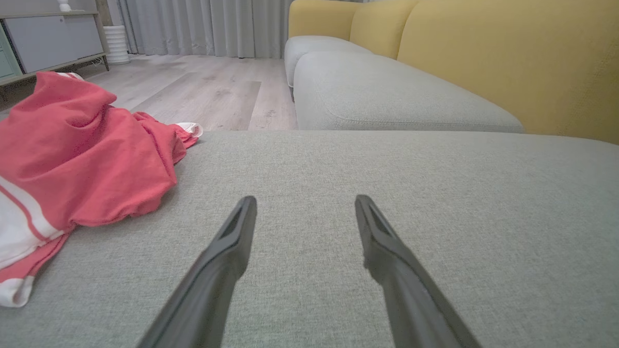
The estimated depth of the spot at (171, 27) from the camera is 312.1 cm.
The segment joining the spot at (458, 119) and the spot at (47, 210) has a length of 75.2 cm.
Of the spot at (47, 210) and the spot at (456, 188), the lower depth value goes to the spot at (47, 210).
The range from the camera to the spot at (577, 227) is 23.1 cm.
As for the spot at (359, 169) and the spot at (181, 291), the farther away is the spot at (359, 169).
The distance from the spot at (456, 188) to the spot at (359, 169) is 10.4 cm.
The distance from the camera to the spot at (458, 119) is 63.8 cm.
